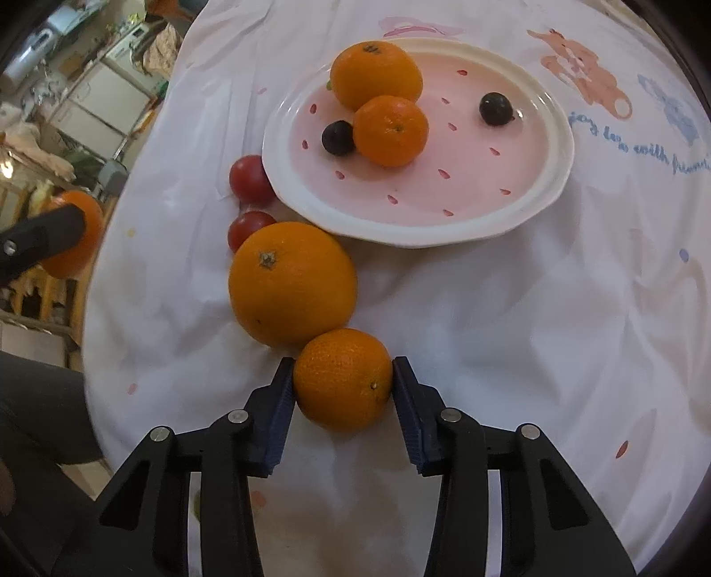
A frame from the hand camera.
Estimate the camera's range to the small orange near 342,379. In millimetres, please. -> 100
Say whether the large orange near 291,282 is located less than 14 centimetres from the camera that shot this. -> yes
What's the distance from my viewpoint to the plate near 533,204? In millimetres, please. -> 100
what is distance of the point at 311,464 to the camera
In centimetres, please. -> 11.7
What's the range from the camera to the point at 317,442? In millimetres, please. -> 122
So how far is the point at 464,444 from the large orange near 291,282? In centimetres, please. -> 8.6
